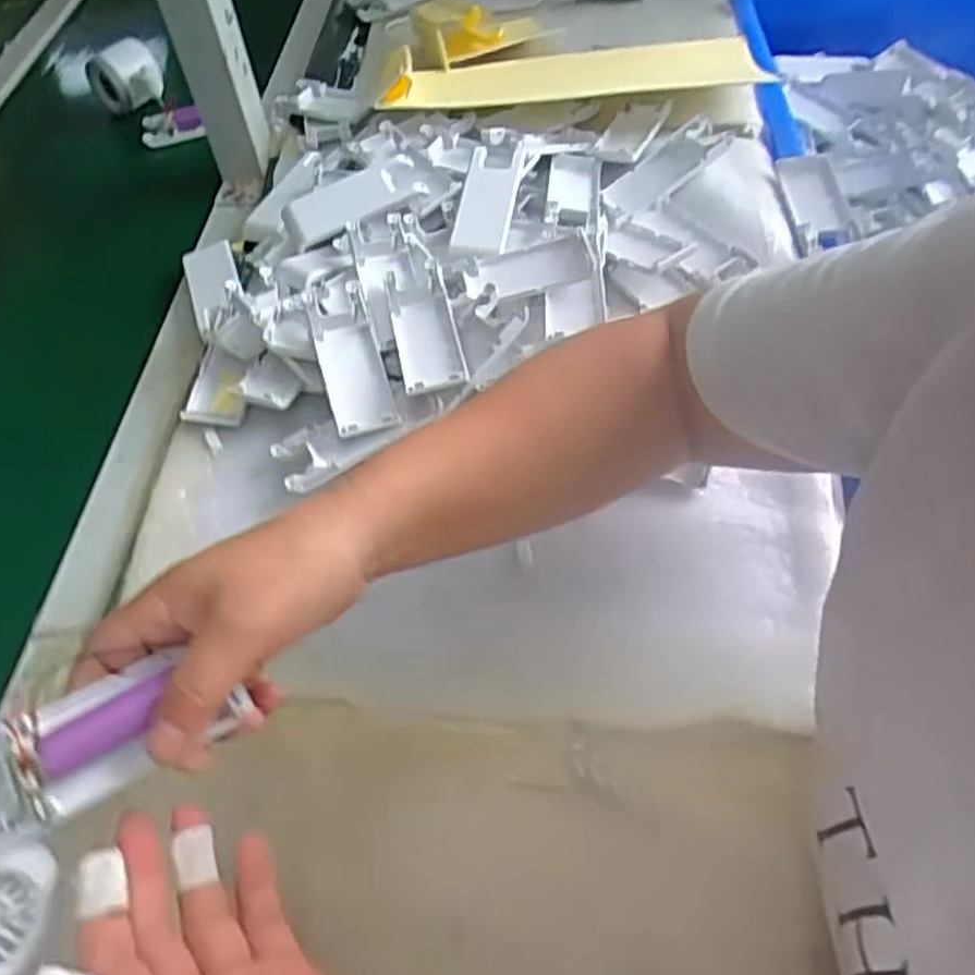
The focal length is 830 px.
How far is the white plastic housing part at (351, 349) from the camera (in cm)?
53.8
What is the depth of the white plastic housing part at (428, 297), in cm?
54.0
